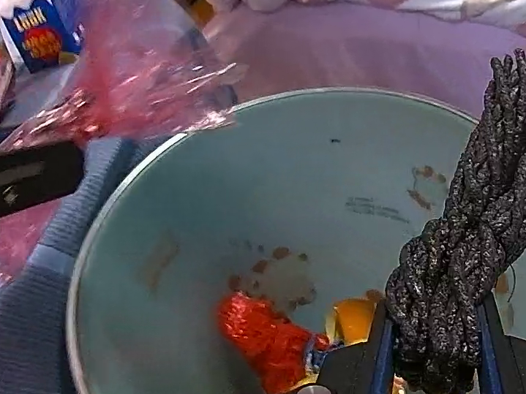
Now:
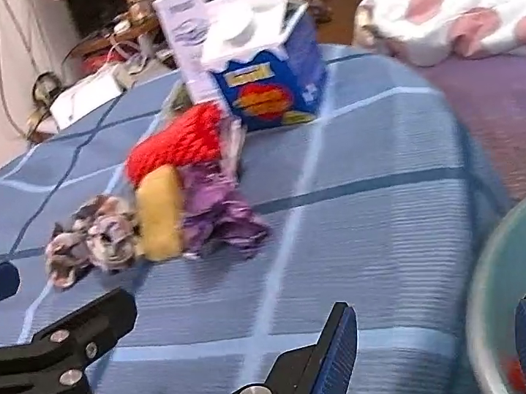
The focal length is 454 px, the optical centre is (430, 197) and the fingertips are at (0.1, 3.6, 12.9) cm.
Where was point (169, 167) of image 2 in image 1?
out of view
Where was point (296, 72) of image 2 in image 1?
[64, 16]
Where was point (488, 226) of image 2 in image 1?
[145, 154]
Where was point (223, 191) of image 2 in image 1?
out of view
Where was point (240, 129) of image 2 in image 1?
[11, 71]
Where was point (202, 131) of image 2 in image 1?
out of view
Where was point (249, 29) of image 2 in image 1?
out of view
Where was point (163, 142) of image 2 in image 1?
out of view
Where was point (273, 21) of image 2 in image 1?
out of view
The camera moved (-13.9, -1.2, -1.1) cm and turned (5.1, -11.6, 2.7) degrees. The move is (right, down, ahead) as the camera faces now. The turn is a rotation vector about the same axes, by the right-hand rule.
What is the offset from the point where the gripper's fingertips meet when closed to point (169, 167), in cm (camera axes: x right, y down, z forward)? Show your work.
In image 1: out of view, so can't triangulate
Estimated depth ≈ 28.2 cm
Right of the camera ≈ -18.5 cm
Down from the camera ≈ -2.1 cm
From the fingertips = (right, down, depth) - fingertips = (-18.5, -2.1, 28.2) - (0.1, 3.6, 12.9) = (-18.6, -5.7, 15.3) cm
Between the fingers? no
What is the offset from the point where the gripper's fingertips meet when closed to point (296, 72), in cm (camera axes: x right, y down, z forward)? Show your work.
In image 1: (64, 16)
Lens distortion: too large to triangulate
Estimated depth ≈ 32.9 cm
Right of the camera ≈ -10.3 cm
Down from the camera ≈ -9.7 cm
From the fingertips = (right, down, depth) - fingertips = (-10.3, -9.7, 32.9) - (0.1, 3.6, 12.9) = (-10.4, -13.3, 20.0) cm
Between the fingers? no
